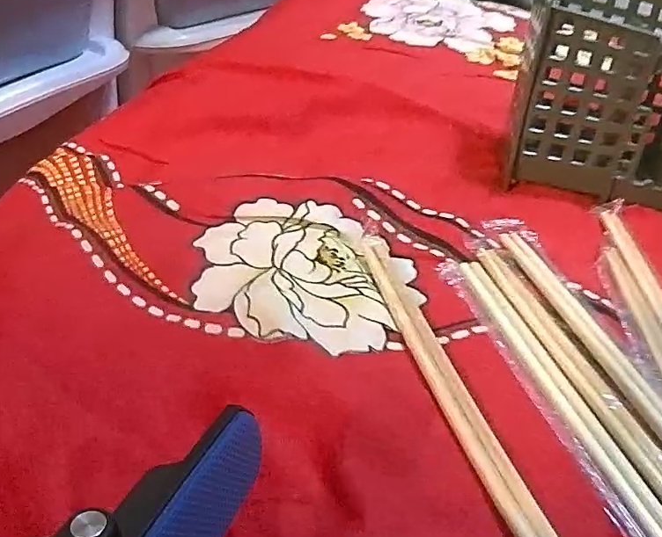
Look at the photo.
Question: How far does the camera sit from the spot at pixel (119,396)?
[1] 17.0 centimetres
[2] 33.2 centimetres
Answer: [1]

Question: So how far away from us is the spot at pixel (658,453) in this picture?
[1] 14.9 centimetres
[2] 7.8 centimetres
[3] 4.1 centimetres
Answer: [1]

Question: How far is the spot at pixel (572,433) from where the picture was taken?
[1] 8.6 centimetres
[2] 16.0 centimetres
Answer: [2]

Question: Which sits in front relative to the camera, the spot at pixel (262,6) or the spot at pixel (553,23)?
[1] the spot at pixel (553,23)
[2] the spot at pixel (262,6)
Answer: [1]

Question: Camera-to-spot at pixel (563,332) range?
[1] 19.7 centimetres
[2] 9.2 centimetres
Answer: [1]

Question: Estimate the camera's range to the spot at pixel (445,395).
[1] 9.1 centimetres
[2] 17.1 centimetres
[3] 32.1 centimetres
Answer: [2]

